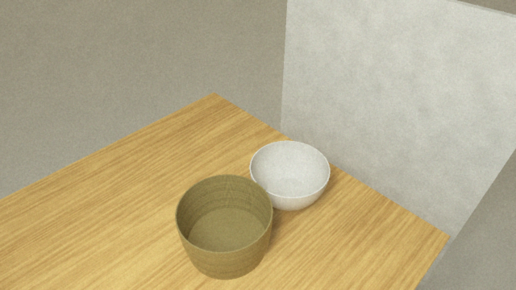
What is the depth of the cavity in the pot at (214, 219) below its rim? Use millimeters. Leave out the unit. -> 97
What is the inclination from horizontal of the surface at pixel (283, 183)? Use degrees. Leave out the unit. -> 0
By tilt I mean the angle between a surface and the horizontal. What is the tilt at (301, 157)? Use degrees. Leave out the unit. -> 71
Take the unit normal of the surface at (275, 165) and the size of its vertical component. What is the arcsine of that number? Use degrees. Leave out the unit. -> 30
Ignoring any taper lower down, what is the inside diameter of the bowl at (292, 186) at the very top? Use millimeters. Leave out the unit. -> 165
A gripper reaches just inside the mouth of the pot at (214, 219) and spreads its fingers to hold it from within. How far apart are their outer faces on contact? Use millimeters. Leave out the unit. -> 173
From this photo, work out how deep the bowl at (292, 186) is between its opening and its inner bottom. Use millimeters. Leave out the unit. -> 84
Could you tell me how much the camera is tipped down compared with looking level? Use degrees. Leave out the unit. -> 42
